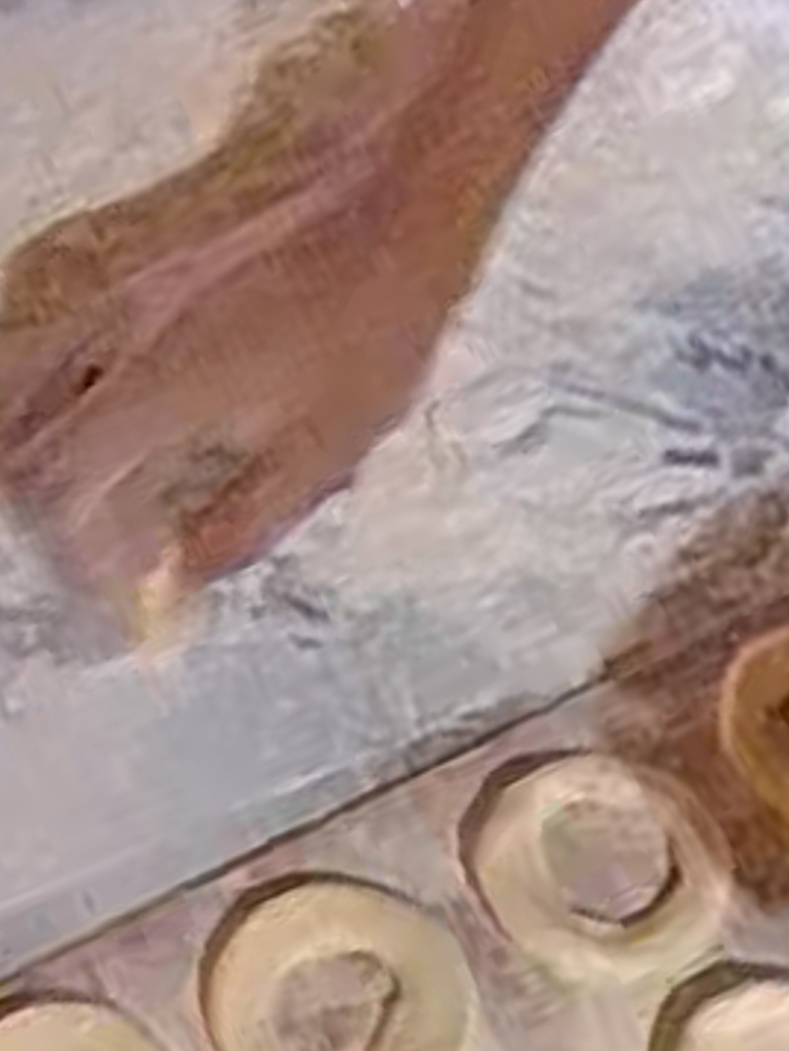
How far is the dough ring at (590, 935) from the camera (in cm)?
54.3
